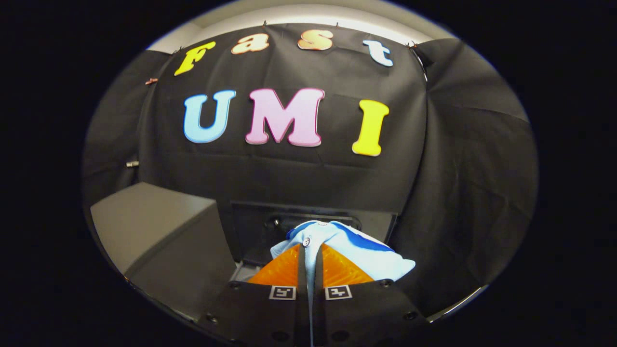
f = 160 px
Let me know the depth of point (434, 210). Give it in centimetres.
62.8 centimetres
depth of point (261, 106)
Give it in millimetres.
637 millimetres
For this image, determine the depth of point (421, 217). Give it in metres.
0.695 metres
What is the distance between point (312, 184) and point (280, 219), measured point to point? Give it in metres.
0.468 metres
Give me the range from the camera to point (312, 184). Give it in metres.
0.769 metres
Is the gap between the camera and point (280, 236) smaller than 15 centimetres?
Nope
